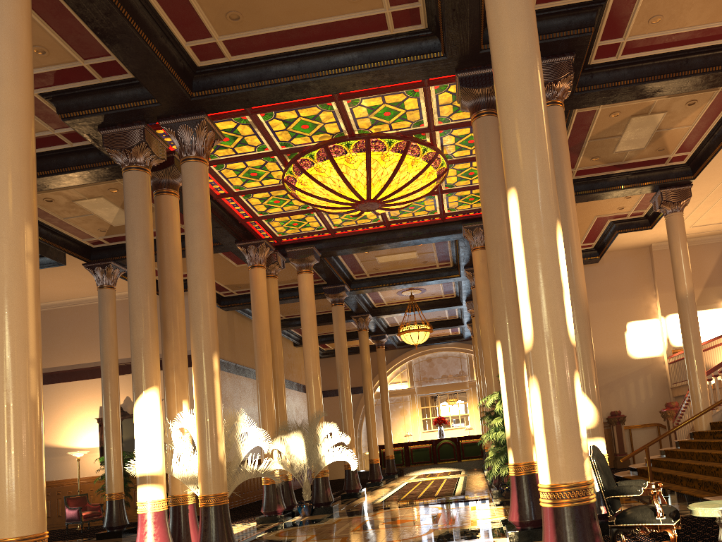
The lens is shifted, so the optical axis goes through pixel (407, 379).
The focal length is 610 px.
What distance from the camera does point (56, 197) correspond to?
1073cm

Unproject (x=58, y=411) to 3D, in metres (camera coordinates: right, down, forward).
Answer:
(-9.71, 0.85, 17.00)

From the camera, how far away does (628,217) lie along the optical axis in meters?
14.9

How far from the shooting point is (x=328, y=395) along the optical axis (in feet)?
98.7

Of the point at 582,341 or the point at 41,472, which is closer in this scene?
the point at 41,472

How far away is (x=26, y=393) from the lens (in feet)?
14.8

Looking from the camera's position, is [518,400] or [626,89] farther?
[626,89]

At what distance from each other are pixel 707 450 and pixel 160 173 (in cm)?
994

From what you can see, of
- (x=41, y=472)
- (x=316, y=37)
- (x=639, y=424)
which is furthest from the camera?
(x=639, y=424)

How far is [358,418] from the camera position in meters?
29.5

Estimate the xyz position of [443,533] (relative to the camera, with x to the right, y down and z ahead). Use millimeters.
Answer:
(510, 2130, 8512)

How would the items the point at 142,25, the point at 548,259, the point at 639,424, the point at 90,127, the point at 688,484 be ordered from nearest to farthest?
the point at 548,259 → the point at 142,25 → the point at 90,127 → the point at 688,484 → the point at 639,424

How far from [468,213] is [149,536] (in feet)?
30.3

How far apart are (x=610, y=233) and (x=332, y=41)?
33.7ft

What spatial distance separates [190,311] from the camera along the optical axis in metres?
8.01

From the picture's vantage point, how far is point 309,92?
25.8 feet

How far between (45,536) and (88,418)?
1380cm

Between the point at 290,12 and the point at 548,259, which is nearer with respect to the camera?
the point at 548,259

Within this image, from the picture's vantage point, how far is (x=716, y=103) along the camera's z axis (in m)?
9.88

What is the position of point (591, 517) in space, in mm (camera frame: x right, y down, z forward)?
(1192, 889, 3973)

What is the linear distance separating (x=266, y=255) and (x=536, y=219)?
997 centimetres

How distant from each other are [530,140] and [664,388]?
15.1 meters

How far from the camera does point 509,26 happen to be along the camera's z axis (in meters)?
4.31
